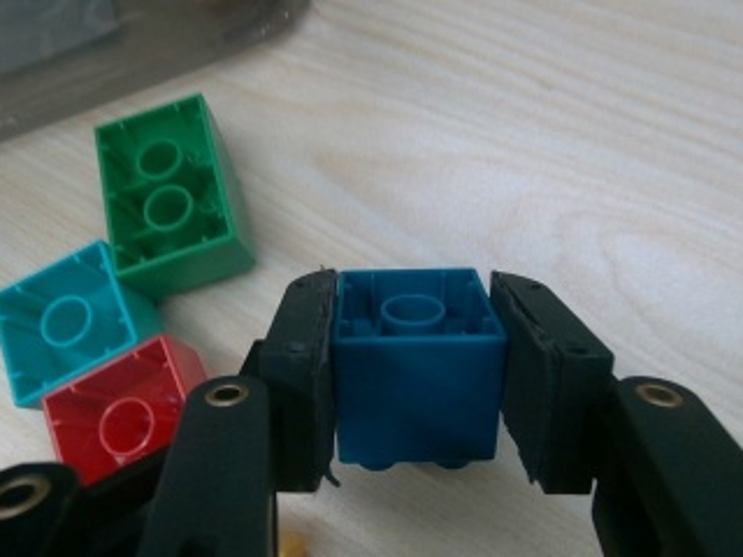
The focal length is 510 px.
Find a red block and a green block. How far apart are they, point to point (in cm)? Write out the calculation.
Red block: at (112, 411), depth ≈ 11.5 cm
Green block: at (175, 205), depth ≈ 13.6 cm
Difference across the image ≈ 5.1 cm
Depth difference = 13.6 - 11.5 = 2.1 cm
Straight-line distance = sqrt(difference across the image^2 + depth difference^2) = sqrt(5.1^2 + 2.1^2) = 5.5 cm
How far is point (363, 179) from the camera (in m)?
0.15
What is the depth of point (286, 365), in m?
0.07
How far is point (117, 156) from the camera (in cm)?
14.1
